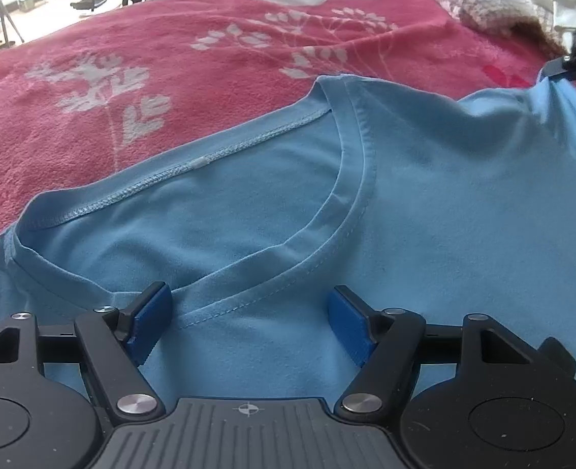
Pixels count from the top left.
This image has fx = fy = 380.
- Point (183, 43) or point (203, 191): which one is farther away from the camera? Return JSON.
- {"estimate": "point (183, 43)"}
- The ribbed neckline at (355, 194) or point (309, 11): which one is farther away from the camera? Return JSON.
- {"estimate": "point (309, 11)"}
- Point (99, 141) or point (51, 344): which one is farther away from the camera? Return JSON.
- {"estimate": "point (99, 141)"}
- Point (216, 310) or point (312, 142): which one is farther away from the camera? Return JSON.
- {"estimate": "point (312, 142)"}
